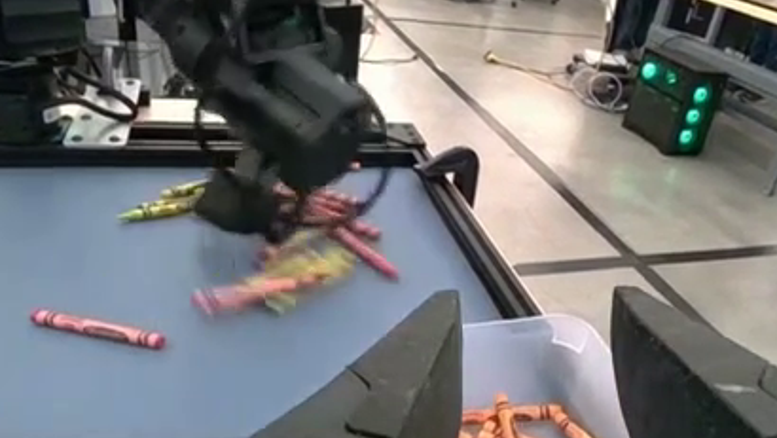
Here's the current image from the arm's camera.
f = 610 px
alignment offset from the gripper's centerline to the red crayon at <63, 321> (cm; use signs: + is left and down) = (27, 14)
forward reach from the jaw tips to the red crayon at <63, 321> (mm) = 236
